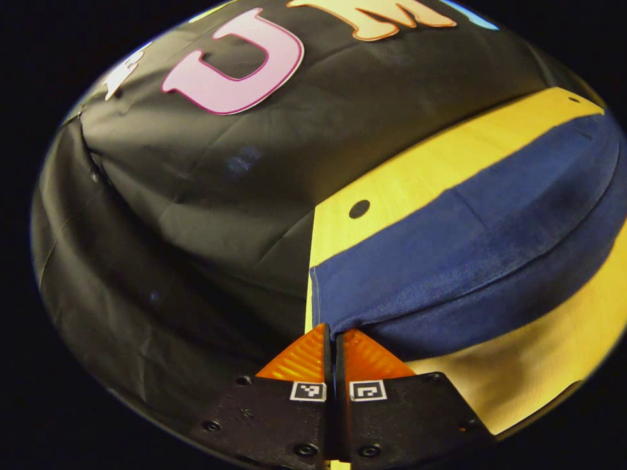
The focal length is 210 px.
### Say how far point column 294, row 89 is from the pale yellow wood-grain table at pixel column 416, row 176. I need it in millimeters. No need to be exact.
356

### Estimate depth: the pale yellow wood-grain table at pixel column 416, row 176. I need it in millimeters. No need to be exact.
400

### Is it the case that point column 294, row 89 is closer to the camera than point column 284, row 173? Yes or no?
Yes

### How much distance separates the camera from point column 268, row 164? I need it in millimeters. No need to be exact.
530

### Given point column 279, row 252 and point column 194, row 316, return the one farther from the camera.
point column 279, row 252

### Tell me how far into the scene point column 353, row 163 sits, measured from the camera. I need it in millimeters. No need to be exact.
536

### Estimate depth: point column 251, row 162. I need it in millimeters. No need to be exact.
520

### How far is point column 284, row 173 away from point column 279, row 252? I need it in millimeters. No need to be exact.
351

